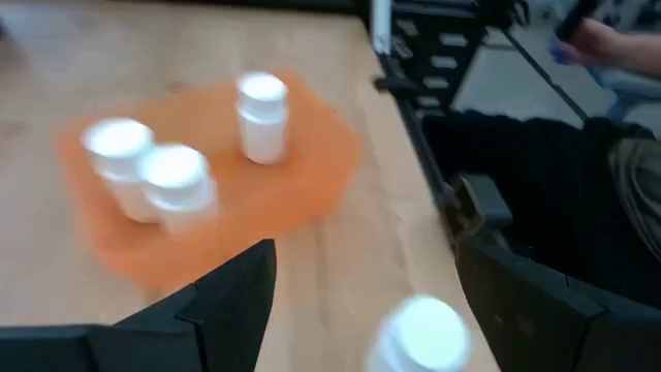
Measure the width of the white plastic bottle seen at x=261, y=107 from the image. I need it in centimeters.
3.9 centimetres
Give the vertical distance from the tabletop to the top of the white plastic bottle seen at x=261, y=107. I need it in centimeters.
6.8 centimetres
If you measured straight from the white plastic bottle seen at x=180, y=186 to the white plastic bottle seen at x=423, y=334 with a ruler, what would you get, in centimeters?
15.7 centimetres
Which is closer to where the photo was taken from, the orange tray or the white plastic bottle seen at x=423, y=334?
the white plastic bottle
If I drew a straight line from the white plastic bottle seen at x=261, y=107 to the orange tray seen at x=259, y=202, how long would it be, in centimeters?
8.8 centimetres
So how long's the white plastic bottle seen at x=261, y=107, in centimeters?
7.6 centimetres
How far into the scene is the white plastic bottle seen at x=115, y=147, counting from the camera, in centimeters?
20.9 centimetres
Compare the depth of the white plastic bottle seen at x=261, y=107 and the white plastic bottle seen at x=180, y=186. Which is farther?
the white plastic bottle seen at x=261, y=107
